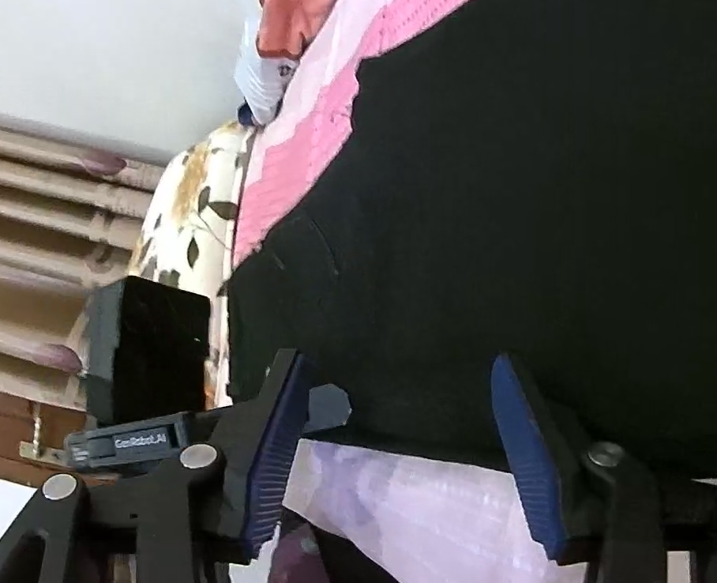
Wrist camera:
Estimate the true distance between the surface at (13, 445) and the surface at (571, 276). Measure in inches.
~59.2 in

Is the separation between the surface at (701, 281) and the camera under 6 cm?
no

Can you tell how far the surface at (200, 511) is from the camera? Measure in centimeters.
~7.3 cm

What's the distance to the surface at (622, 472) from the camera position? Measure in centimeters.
~6.6 cm

